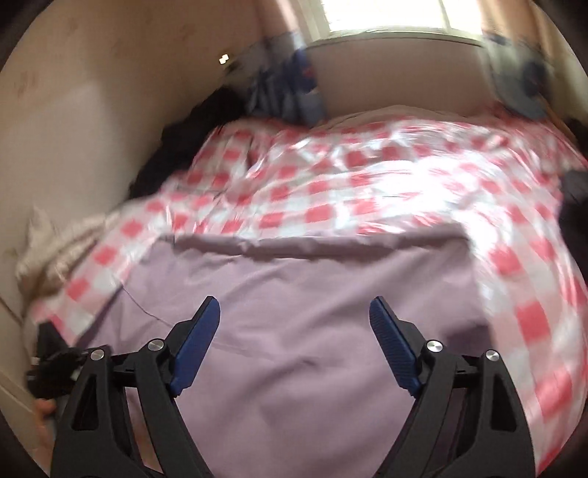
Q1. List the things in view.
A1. Gripper fingers, purple-grey fabric, bed, red-and-white patterned cover, dark fabric, window, wall

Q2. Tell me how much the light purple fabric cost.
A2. Can't tell from the photo.

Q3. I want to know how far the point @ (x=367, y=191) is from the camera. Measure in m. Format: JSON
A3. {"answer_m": 0.496}

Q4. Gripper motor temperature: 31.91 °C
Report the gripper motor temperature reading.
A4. 31.91 °C

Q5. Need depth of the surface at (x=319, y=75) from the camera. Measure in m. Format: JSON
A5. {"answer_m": 0.830}

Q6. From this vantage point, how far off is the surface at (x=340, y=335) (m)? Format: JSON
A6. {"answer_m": 0.220}

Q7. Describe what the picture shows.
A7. A dark two-fingered gripper is in front of a light purple-grey piece of fabric on a bed with a red-and-white patterned cover, with a window in the blurry background.

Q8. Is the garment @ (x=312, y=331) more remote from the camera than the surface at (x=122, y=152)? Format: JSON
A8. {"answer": false}

